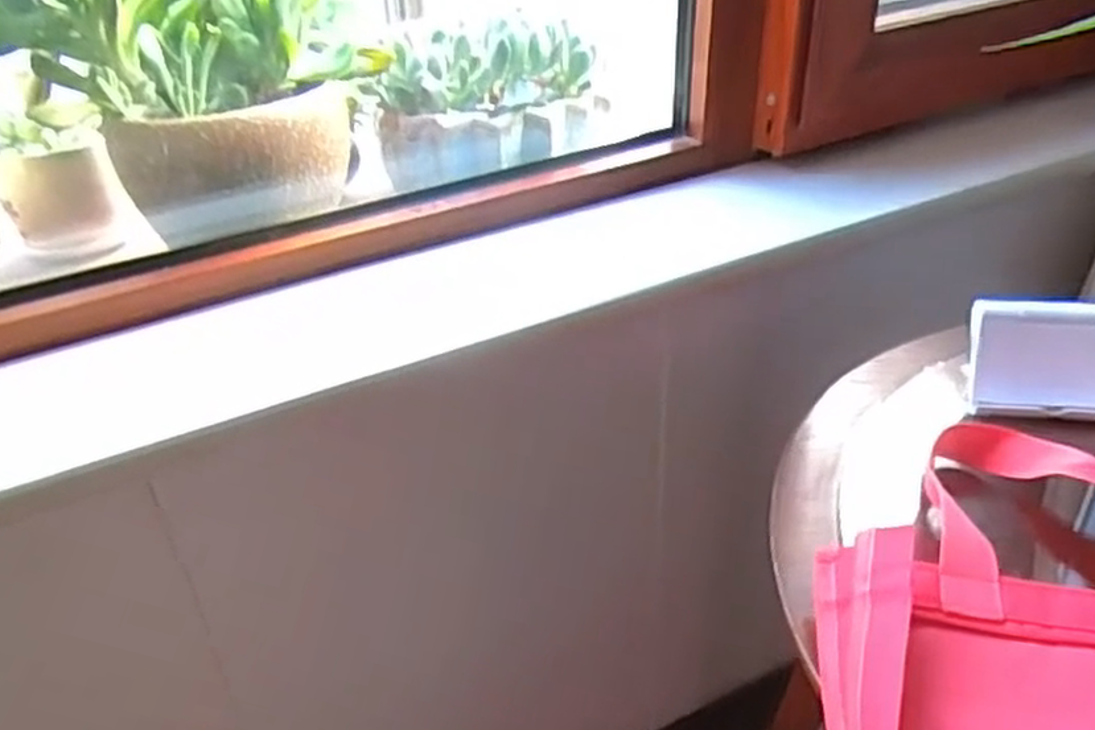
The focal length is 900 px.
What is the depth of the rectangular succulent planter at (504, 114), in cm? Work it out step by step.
Edges: (378, 114), (596, 63)
Real size ≈ 20.0 cm
Size in the image = √((596 - 378)² + (114 - 63)²) = 224 px
Depth = focal length · real size / size in the image = 900 · 20.0 / 224 = 80.4 cm
